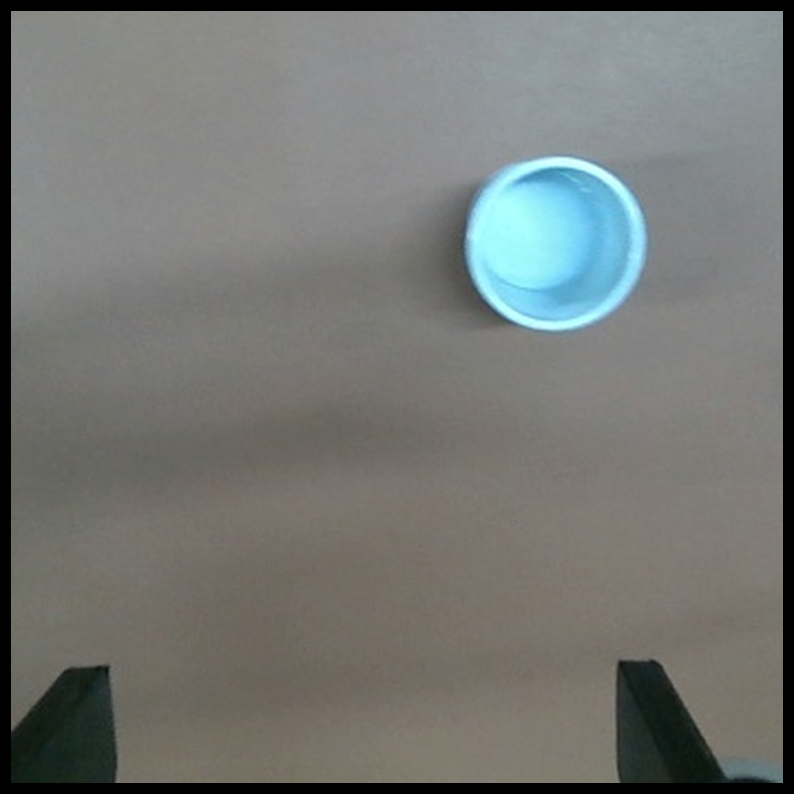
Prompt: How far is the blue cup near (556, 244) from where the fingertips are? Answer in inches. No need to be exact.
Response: 16 inches

